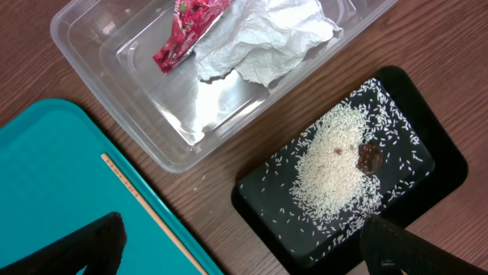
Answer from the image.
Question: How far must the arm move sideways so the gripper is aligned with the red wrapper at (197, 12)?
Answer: Left 53 millimeters

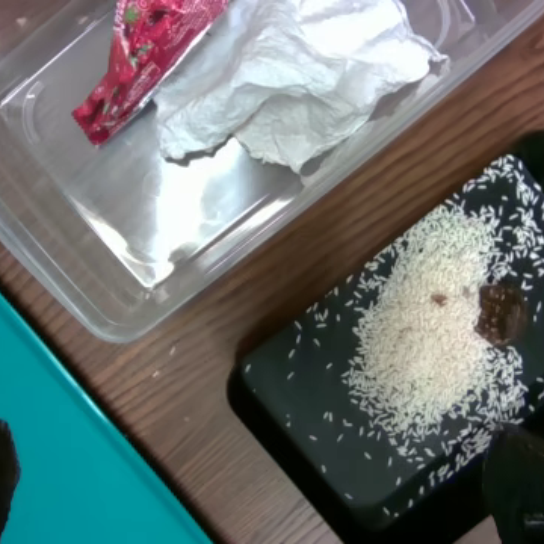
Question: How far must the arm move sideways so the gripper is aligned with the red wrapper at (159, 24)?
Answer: Left 53 millimeters

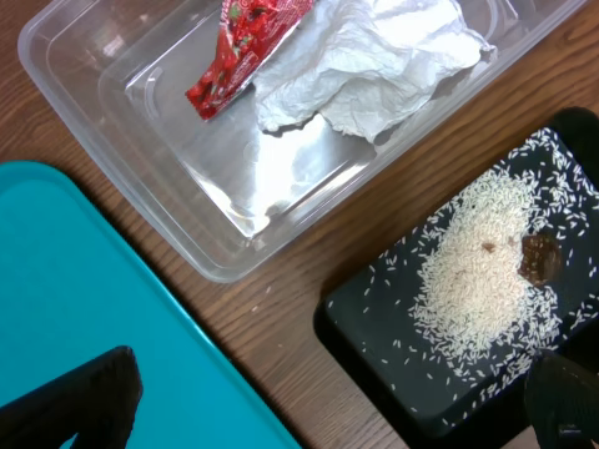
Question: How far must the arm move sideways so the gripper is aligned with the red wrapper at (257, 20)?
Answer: Left 54 millimeters

